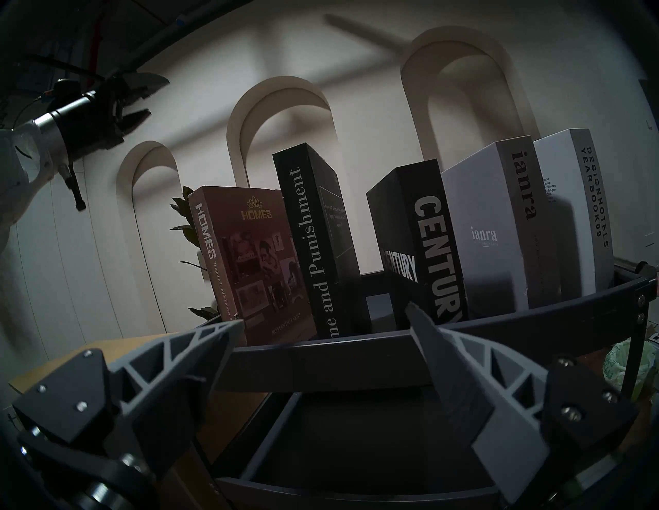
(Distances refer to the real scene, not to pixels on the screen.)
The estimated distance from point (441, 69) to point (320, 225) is 202 centimeters.
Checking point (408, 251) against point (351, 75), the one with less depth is point (408, 251).
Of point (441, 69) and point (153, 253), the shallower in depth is point (441, 69).
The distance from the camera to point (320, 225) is 26 centimeters.
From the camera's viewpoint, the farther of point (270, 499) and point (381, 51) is point (381, 51).
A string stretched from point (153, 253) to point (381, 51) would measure 254 centimeters.
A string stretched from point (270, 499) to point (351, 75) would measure 201 centimeters.
